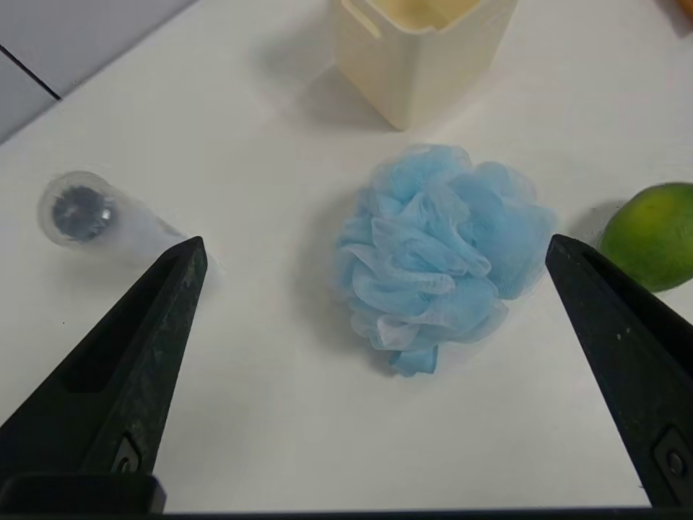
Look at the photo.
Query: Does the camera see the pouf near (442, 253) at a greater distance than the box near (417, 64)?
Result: No.
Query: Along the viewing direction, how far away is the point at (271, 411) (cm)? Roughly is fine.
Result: It's about 34 centimeters away.
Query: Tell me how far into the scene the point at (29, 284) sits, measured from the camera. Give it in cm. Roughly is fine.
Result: Roughly 38 centimeters.
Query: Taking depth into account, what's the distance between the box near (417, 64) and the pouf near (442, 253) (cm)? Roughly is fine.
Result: That's roughly 13 centimeters.
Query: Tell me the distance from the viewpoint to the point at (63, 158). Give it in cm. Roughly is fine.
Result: About 41 centimeters.
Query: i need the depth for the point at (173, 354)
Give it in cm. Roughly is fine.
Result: Looks like 10 centimeters.
